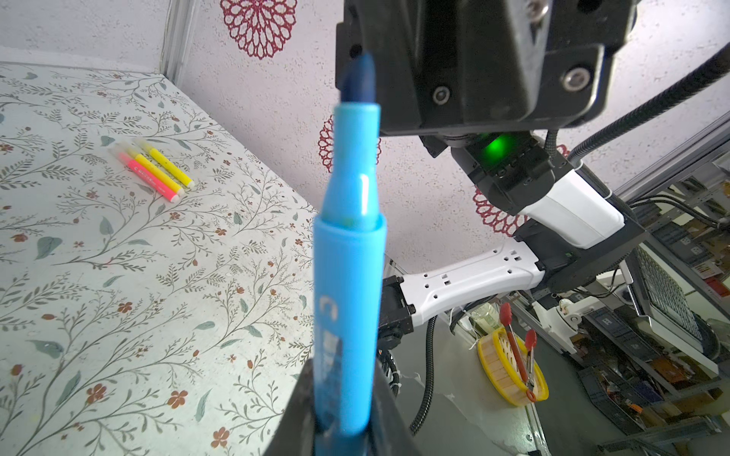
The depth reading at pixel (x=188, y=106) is 0.657m.
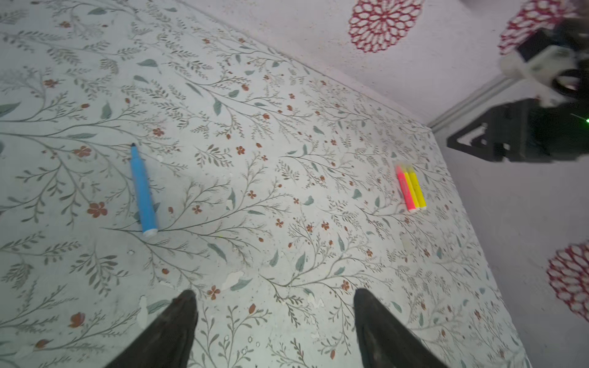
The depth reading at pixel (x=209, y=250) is 0.276m.
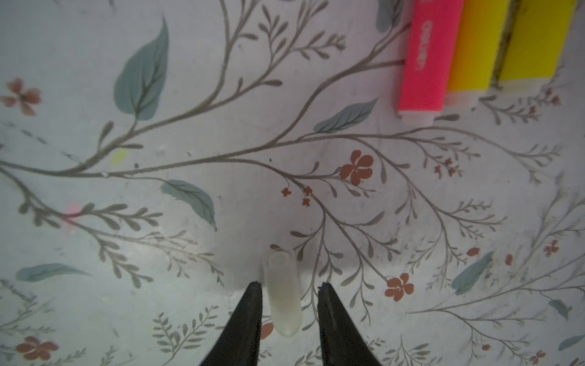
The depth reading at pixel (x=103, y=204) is 0.081m.
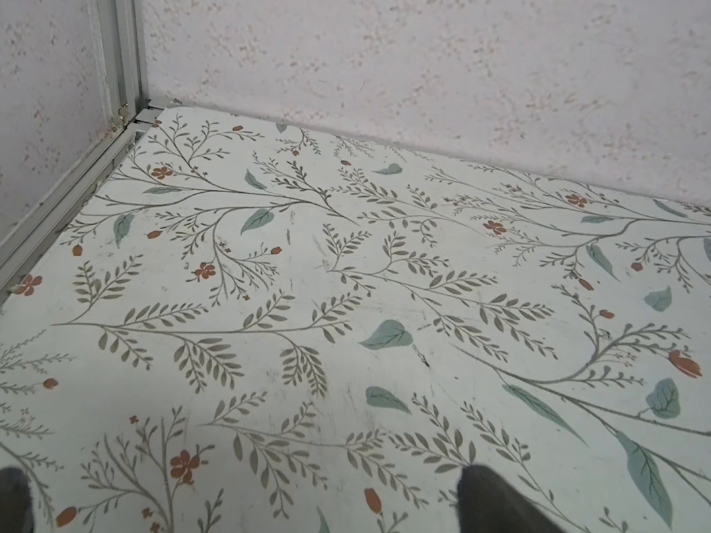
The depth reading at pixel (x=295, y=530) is 0.194m.
